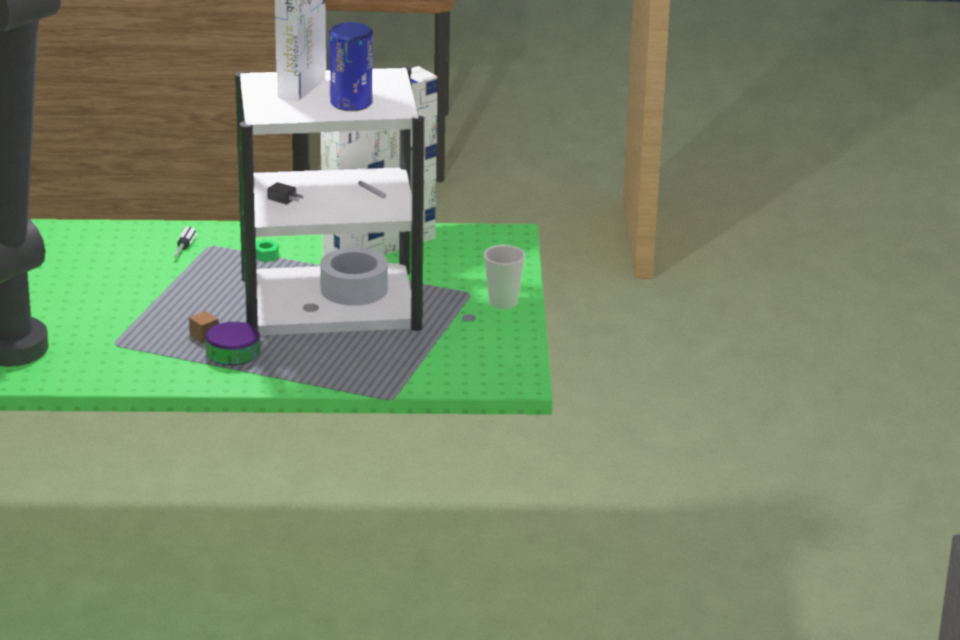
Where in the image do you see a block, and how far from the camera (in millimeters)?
(201, 325), 3780 millimeters

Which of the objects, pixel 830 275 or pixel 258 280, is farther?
pixel 830 275

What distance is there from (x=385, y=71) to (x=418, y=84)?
0.469ft

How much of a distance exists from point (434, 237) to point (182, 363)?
573mm

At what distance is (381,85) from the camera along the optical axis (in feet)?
12.393

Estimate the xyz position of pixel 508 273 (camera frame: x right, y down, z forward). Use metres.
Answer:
(0.045, -0.074, 3.875)

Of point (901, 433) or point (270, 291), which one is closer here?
point (270, 291)

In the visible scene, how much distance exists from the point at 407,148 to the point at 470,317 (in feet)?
0.947

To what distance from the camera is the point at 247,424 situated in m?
4.812

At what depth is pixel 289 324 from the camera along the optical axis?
382.0 centimetres

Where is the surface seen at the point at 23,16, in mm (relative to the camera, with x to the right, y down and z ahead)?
(-637, -424, 3397)

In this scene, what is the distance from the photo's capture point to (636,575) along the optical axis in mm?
4388

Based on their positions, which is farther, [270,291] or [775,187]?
[775,187]

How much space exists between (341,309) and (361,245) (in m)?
0.194

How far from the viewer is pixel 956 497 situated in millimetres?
4632

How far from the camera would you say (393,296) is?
3905 mm

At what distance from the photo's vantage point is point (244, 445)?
4744 mm

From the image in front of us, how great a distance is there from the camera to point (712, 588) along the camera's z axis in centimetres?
435.7
